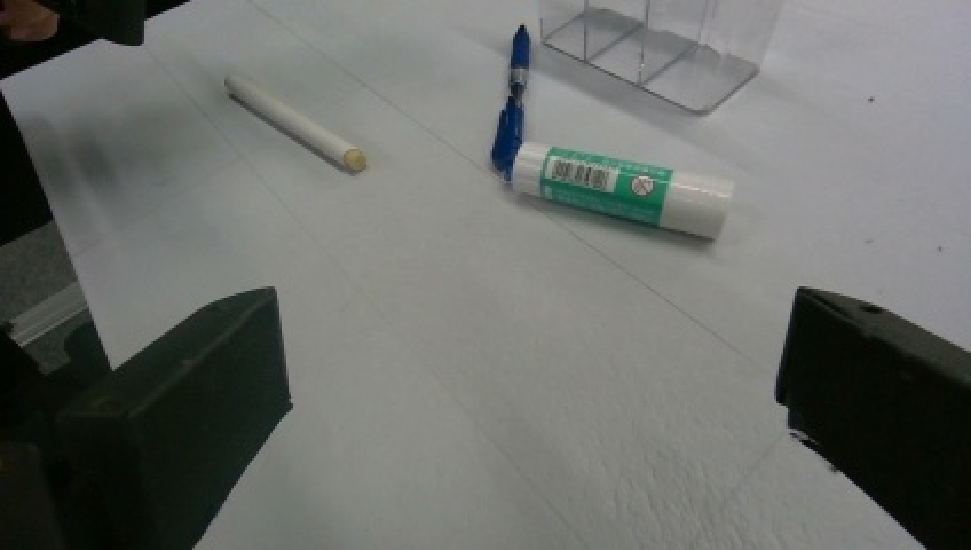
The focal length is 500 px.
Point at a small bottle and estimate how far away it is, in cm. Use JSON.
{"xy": [672, 200], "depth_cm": 21.1}
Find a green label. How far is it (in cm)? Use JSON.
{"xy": [601, 184], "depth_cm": 22.2}
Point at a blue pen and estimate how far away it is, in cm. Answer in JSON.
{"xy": [507, 143], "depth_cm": 26.5}
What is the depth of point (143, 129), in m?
0.34
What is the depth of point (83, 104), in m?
0.36
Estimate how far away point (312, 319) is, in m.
0.23
